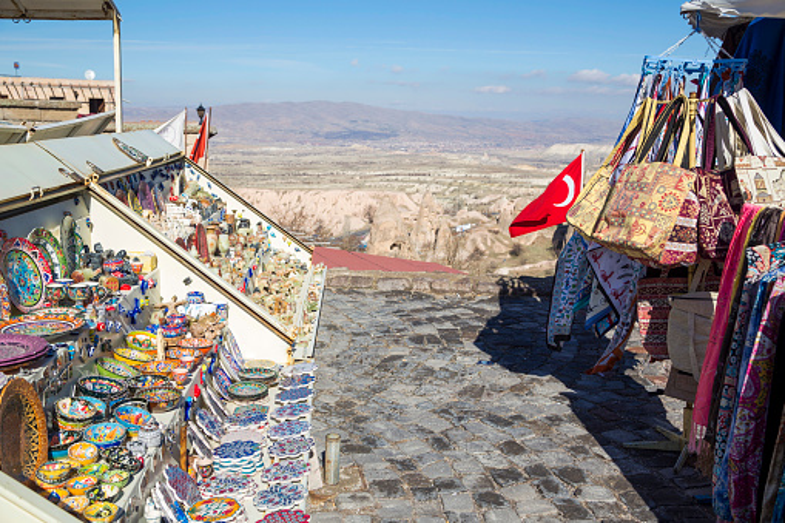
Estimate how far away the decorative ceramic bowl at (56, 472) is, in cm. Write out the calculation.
Edges: (35, 472), (71, 472)
Physical size ≈ 19.5 cm
Apparent size = 71 - 35 = 36 px
Focal length ≈ 650 px
Depth = focal length · physical size / apparent size = 650 · 19.5 / 36 = 352.1 cm
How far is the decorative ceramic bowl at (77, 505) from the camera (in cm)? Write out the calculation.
Edges: (64, 498), (81, 513)
Physical size ≈ 11.7 cm
Apparent size = √((81 - 64)² + (513 - 498)²) = 23 px
Depth = focal length · physical size / apparent size = 650 · 11.7 / 23 = 330.7 cm
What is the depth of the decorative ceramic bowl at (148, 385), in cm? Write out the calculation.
Edges: (131, 390), (169, 377)
Physical size ≈ 30.2 cm
Apparent size = √((169 - 131)² + (390 - 377)²) = 40 px
Depth = focal length · physical size / apparent size = 650 · 30.2 / 40 = 490.8 cm
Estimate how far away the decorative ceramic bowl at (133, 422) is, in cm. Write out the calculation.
Edges: (115, 409), (138, 432)
Physical size ≈ 22.3 cm
Apparent size = √((138 - 115)² + (432 - 409)²) = 33 px
Depth = focal length · physical size / apparent size = 650 · 22.3 / 33 = 439.2 cm
